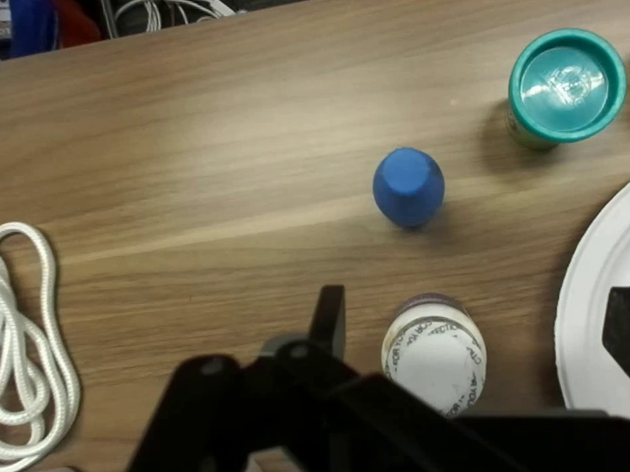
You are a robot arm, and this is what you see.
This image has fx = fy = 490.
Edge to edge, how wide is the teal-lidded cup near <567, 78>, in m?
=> I'd say 0.051 m.
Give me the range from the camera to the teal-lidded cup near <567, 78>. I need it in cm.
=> It's roughly 22.0 cm from the lens.
